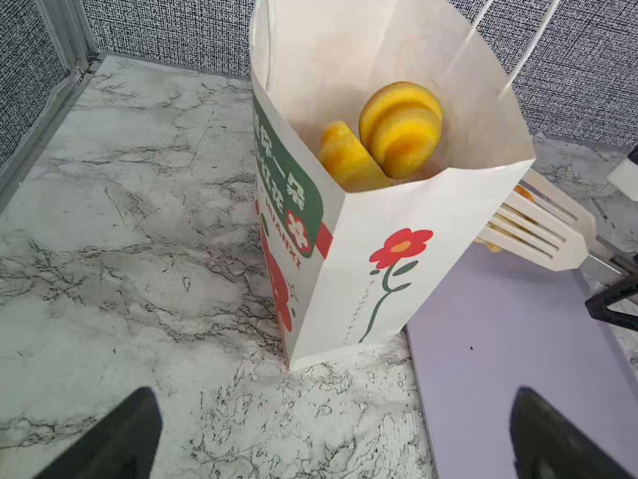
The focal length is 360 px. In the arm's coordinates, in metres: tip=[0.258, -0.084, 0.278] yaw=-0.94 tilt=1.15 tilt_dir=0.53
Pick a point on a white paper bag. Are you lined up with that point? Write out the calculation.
White paper bag: at (386, 236)
Spot straight below the gripper: (259, 471)
Gap right in the image ≈ 0.041 m
Gap up in the image ≈ 0.083 m
Image right, in the arm's axes = (cos(yaw), sin(yaw)) = (cos(-0.94), sin(-0.94)) = (0.590, -0.808)
Image up, in the arm's axes = (-sin(yaw), cos(yaw)) = (0.808, 0.590)
Move = gap right × image right + gap up × image up = 0.041 × (0.590, -0.808) + 0.083 × (0.808, 0.590) = (0.091, 0.016) m
Goal = tip + move = (0.258, -0.084) + (0.091, 0.016) = (0.349, -0.068) m
Distance to move = √(0.091² + 0.016²) = 0.092 m
Lined up (within 0.02 m)? 0.092 ≥ 0.02, so no
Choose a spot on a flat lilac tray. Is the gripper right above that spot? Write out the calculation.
Flat lilac tray: at (525, 346)
Spot straight below the gripper: (259, 471)
Gap right in the image ≈ 0.287 m
Gap up in the image ≈ 0.112 m
Image right, in the arm's axes = (cos(yaw), sin(yaw)) = (cos(-0.94), sin(-0.94)) = (0.590, -0.808)
Image up, in the arm's axes = (-sin(yaw), cos(yaw)) = (0.808, 0.590)
Move = gap right × image right + gap up × image up = 0.287 × (0.590, -0.808) + 0.112 × (0.808, 0.590) = (0.260, -0.166) m
Goal = tip + move = (0.258, -0.084) + (0.260, -0.166) = (0.518, -0.250) m
Distance to move = √(0.260² + (-0.166)²) = 0.308 m
Lined up (within 0.02 m)? 0.308 ≥ 0.02, so no
